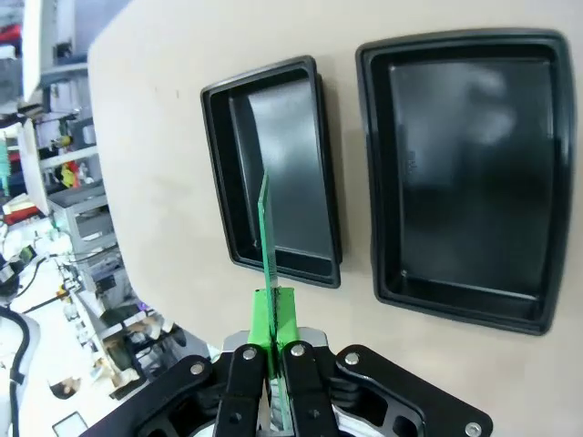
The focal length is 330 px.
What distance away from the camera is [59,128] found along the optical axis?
2.85m

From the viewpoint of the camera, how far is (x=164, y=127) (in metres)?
0.42

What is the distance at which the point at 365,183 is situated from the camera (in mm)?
259

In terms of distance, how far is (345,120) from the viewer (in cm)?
25.2

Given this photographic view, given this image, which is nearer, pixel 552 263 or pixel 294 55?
pixel 552 263

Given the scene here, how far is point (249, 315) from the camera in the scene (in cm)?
42.5

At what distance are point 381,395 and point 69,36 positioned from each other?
4.54m

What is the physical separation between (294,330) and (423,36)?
0.18m

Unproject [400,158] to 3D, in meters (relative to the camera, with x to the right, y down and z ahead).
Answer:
(0.079, -0.050, 0.230)

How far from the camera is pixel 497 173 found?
0.19 meters

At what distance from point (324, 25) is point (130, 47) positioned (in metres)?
0.36

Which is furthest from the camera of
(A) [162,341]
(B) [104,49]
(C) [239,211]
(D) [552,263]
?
(A) [162,341]

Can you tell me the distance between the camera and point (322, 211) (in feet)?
0.96

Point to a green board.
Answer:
[266, 228]

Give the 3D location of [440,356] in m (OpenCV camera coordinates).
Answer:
(0.131, 0.116, 0.258)

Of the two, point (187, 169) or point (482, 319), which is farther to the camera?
point (187, 169)

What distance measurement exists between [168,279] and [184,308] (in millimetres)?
59

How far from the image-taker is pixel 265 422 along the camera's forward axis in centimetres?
8.2
